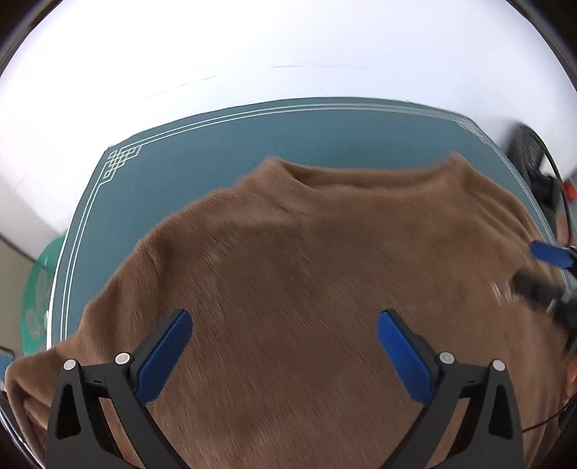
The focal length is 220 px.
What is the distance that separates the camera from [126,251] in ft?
0.622

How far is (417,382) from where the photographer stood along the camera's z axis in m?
0.060

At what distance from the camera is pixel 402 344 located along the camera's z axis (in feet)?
0.254

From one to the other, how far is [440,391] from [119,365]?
0.355ft

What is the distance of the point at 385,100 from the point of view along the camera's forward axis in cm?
32.4

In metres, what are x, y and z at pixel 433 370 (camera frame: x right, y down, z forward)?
(0.051, 0.044, 0.055)

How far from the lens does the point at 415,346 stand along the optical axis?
0.230 feet

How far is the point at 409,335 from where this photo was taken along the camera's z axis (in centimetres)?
7.7

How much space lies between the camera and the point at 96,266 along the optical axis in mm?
183

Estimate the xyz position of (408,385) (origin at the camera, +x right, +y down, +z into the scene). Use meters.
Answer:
(0.049, 0.056, 0.066)

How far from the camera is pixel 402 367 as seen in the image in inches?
2.90

